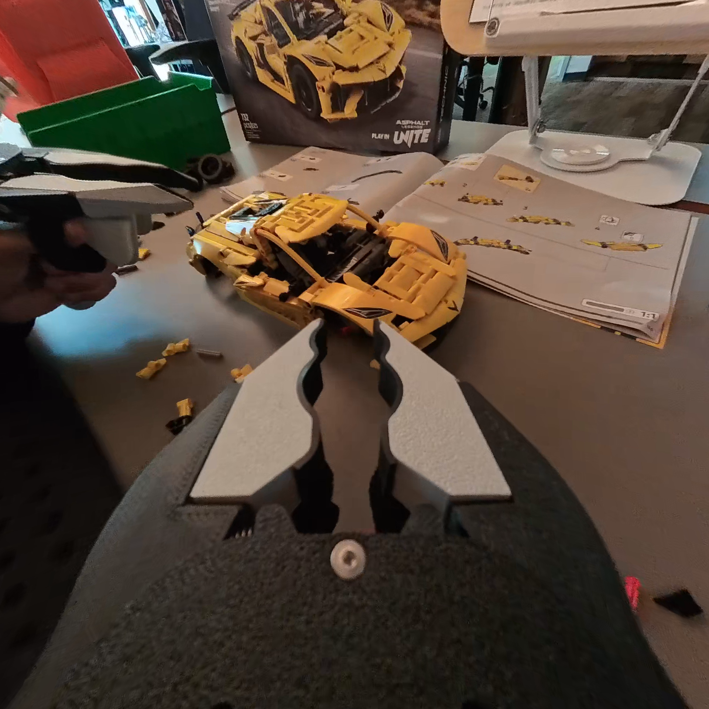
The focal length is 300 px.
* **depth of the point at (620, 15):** 23cm
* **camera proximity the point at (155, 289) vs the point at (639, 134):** the point at (155, 289)
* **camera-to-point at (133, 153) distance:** 48cm
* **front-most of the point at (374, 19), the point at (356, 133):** the point at (374, 19)
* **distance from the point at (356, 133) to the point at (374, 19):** 12cm
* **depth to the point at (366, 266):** 23cm
